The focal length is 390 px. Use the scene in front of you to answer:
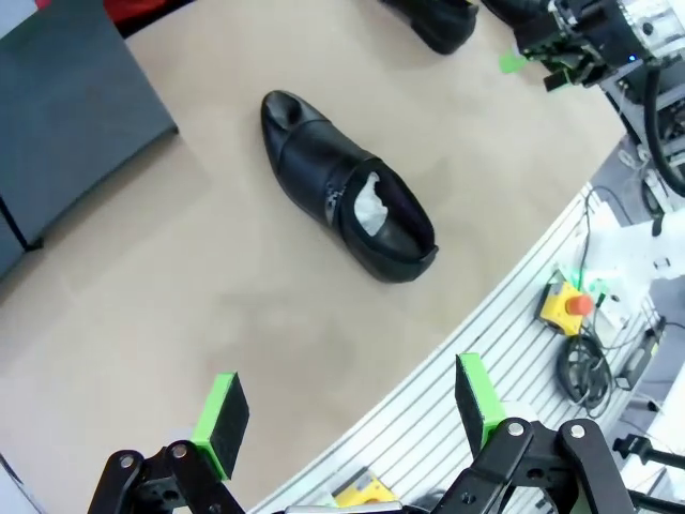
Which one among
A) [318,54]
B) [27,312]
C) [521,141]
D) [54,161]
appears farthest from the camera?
[521,141]

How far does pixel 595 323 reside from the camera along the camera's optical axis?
68.8 centimetres

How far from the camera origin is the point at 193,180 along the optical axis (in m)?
0.43

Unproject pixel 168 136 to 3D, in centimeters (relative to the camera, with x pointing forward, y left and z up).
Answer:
(42.7, 21.6, 15.6)

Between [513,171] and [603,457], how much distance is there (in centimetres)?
53.4

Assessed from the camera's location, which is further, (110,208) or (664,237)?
(664,237)

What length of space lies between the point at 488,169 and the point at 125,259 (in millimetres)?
495

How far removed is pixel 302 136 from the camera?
1.363 ft

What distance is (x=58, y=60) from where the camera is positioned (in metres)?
0.31

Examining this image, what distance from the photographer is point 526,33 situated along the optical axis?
0.32 meters

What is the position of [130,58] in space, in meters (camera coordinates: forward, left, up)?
(0.343, 0.238, 0.227)

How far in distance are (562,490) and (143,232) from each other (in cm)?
44.9

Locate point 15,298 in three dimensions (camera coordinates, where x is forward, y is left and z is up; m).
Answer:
(0.357, 0.409, -0.043)

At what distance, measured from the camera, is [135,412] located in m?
0.38

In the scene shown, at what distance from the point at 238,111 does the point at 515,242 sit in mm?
417

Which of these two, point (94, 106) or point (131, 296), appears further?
point (131, 296)

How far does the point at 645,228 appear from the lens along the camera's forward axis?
0.56 meters

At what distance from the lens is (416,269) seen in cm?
39.8

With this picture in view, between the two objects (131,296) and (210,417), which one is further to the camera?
(131,296)

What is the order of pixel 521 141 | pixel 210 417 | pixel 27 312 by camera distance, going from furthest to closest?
pixel 521 141, pixel 27 312, pixel 210 417

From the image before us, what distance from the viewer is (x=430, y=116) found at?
51.4 centimetres

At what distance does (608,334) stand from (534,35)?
0.66m

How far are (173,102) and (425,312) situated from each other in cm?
41.7
